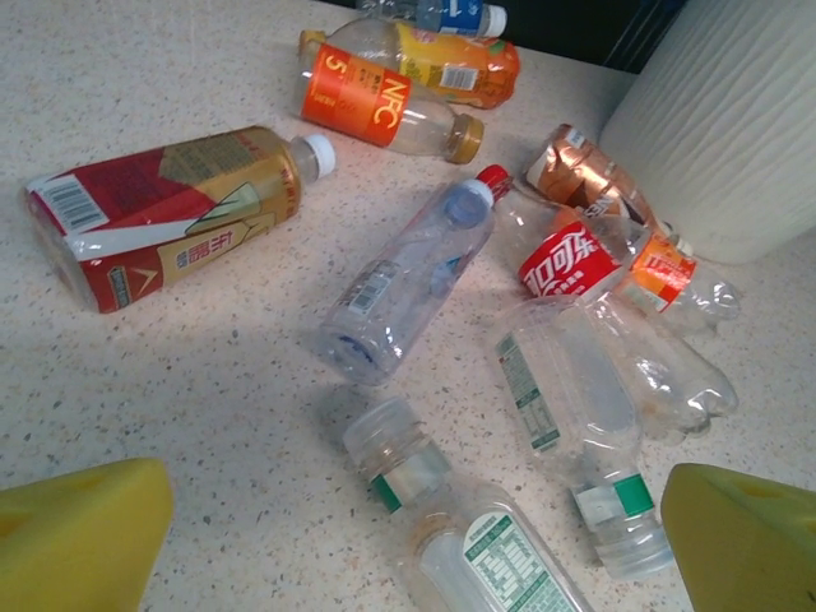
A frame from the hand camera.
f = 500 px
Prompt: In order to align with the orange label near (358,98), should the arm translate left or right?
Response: left

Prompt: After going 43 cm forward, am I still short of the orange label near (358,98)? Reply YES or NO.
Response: NO

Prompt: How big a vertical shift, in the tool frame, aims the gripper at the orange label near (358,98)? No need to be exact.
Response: up by 4 cm

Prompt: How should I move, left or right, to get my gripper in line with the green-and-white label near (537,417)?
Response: right

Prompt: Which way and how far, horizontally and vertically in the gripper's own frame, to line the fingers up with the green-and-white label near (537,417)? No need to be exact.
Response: right by 7 cm, then down by 12 cm

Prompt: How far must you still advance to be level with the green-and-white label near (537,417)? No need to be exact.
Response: 17 cm

